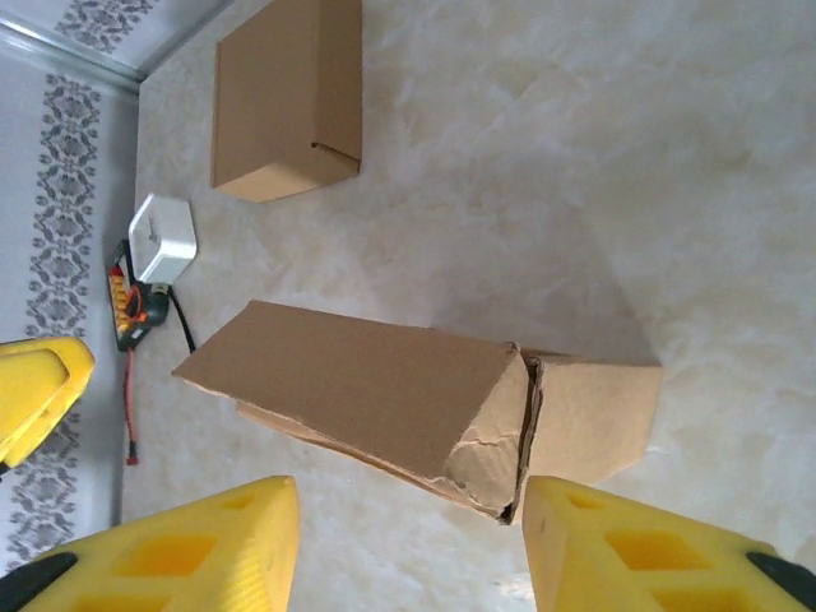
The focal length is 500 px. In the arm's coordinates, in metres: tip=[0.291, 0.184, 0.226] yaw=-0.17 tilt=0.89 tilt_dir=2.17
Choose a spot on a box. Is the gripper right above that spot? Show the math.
Box: pixel (370, 389)
Going straight down, the gripper lands at: (681, 423)
Gap right in the picture ≈ -0.052 m
Gap up in the picture ≈ 0.019 m
Picture right, in the arm's axes = (cos(yaw), sin(yaw)) = (cos(-0.17), sin(-0.17)) = (0.986, -0.169)
Picture up, in the arm's axes = (-sin(yaw), cos(yaw)) = (0.169, 0.986)
Move = gap right × picture right + gap up × picture up = -0.052 × (0.986, -0.169) + 0.019 × (0.169, 0.986) = (-0.048, 0.028) m
Target = tip + move = (0.291, 0.184) + (-0.048, 0.028) = (0.243, 0.212) m
Distance to move = √((-0.048)² + 0.028²) = 0.056 m
Lined up (within 0.02 m)? 0.056 ≥ 0.02, so no
